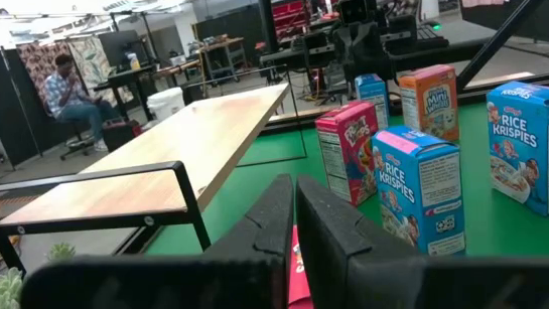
Input: Relative to the blue cereal box at column 416, row 158, is the camera's pointing error a rightward one?
Output: no
Input: If the blue cereal box at column 416, row 158 were pushed sideways toward the image's middle, would it go left or right?
Output: left
